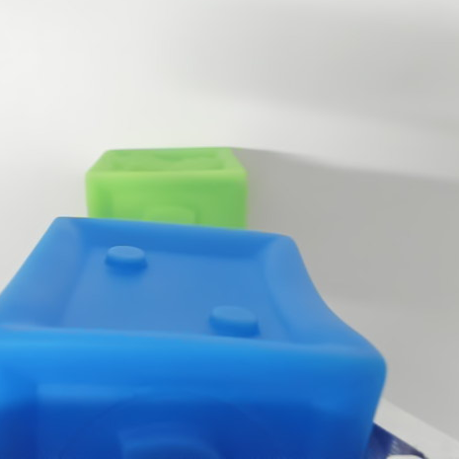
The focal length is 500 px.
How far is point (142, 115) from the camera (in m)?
0.206
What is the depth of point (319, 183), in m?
0.214
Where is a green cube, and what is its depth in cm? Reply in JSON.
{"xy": [178, 185], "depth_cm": 16.5}
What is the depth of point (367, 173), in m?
0.213
